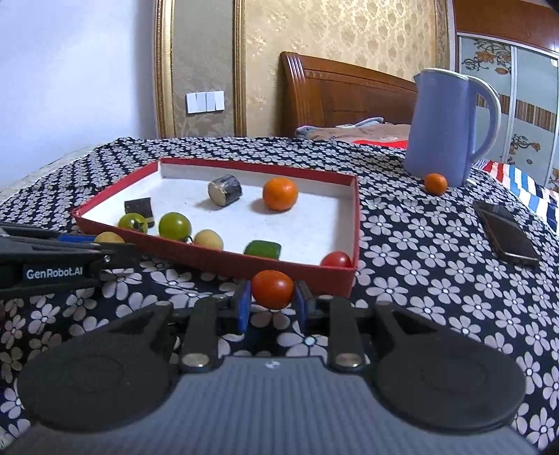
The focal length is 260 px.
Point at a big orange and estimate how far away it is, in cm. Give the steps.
Position in the image: (280, 193)
Endpoints: (262, 193), (298, 193)
Size in the image = 298 - 262 = 36 px
Physical size: about 4.2 cm
Distance = focal length * physical size / size in the image = 260 * 4.2 / 36 = 30.3 cm
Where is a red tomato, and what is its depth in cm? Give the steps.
Position in the image: (272, 288)
Endpoints: (265, 307), (277, 270)
Size in the image = sqrt((277 - 265)^2 + (307 - 270)^2) = 39 px
Physical size: about 2.1 cm
Distance = focal length * physical size / size in the image = 260 * 2.1 / 39 = 14.0 cm
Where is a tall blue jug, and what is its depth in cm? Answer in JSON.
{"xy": [441, 142], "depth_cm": 41.3}
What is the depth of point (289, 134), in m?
1.301
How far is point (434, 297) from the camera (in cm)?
18.7
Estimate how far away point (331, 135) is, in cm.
111.7
